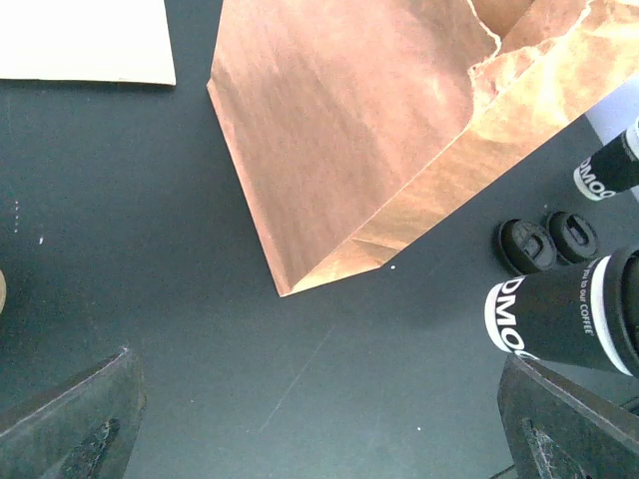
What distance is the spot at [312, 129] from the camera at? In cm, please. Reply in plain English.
27.8 cm or so.
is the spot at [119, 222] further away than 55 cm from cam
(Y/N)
N
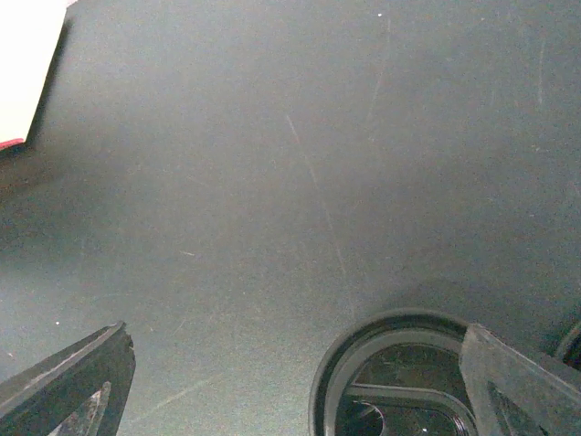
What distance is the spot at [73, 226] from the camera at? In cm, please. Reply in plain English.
31.5 cm or so.
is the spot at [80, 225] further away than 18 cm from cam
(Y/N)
Y
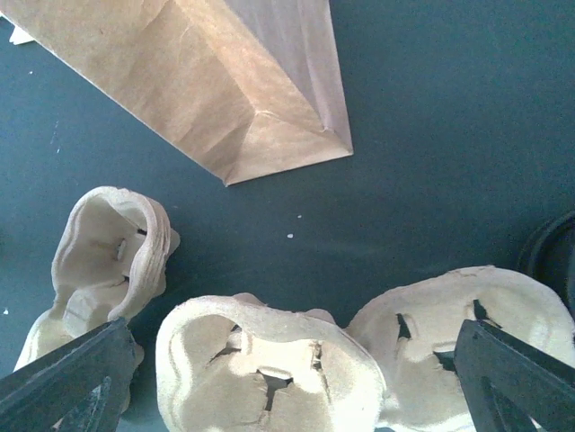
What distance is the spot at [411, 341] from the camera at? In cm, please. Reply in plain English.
21.7 cm or so.
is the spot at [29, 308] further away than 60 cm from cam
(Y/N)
N
